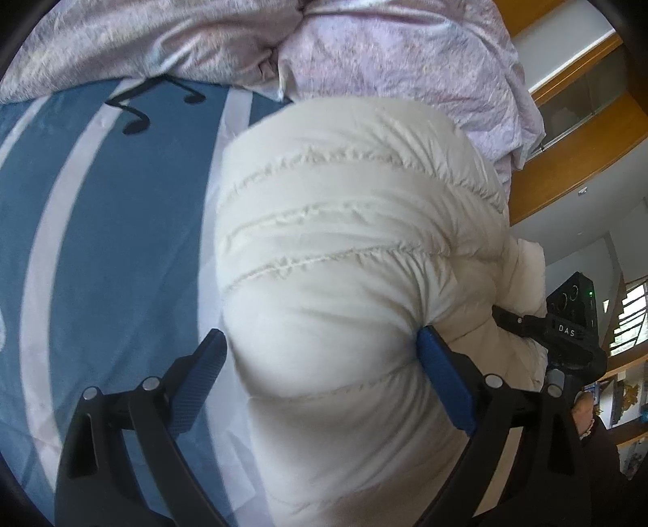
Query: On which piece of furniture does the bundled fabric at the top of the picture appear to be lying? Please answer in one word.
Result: Bed
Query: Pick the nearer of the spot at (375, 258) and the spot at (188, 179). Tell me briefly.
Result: The spot at (375, 258) is nearer.
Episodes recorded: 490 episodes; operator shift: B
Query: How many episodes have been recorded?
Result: A total of 490 episodes have been recorded.
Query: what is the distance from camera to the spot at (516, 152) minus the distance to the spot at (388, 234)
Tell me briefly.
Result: The spot at (516, 152) is 23.3 cm farther back.
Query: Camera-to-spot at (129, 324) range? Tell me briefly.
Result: Around 10.2 cm.
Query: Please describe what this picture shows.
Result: A wide-angle view shows black gripper jaws with blue pads around a puffy, quilted cream item over blue and white striped bedding, with a second black device and part of a room visible at the right.
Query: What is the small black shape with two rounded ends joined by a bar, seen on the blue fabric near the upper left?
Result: It is a printed musical note.
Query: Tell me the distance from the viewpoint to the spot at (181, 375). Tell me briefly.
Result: The camera is 7.1 cm from the spot at (181, 375).
